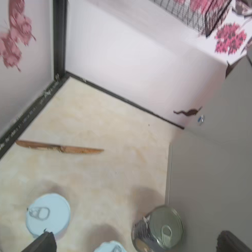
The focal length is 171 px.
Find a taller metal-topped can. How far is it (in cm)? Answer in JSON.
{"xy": [160, 231], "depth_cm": 32.3}
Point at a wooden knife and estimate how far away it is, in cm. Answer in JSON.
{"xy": [60, 149], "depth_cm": 45.1}
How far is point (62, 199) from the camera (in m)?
0.333
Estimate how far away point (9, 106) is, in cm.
46.8
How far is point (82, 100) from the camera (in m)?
0.577
